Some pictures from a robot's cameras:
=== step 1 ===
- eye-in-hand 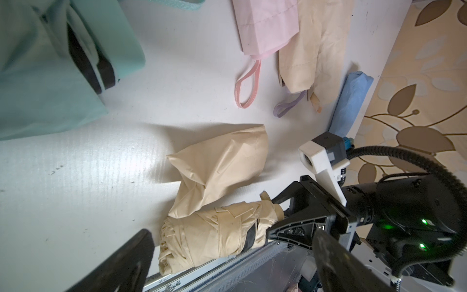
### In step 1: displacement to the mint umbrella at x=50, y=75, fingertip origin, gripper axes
Move 9.1 centimeters to the left, 8.1 centimeters up and 2.5 centimeters forward.

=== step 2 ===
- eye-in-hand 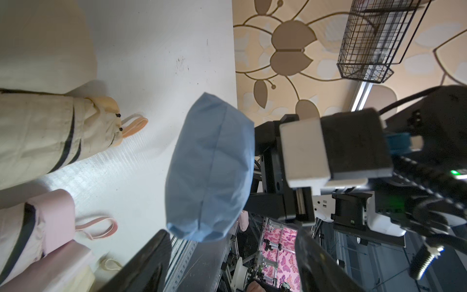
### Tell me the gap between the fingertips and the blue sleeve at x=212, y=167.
4.3 centimeters.

